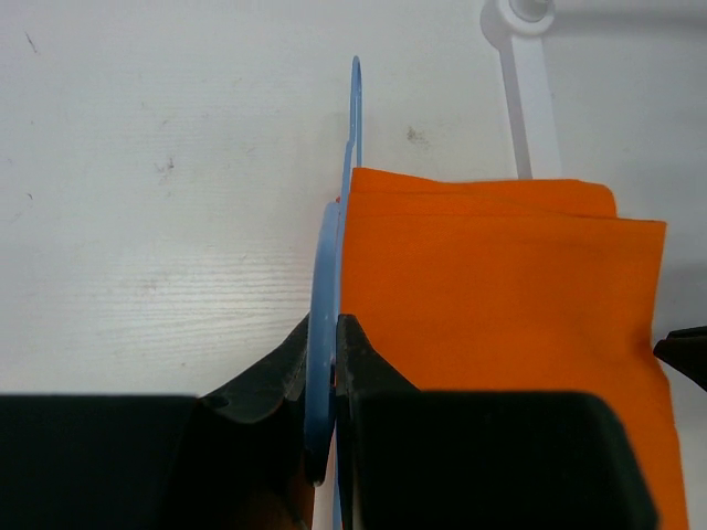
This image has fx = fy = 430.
**Question:** Give the depth of the spot at pixel [488, 340] relative to the camera.
**Answer:** 29.5 cm

**Question:** Need to know the nearer one: the spot at pixel [203, 329] or the spot at pixel [663, 158].
**Answer:** The spot at pixel [203, 329]

**Question:** how much farther is the spot at pixel [668, 88] compared to the spot at pixel [280, 89]
**Answer:** 7.0 cm

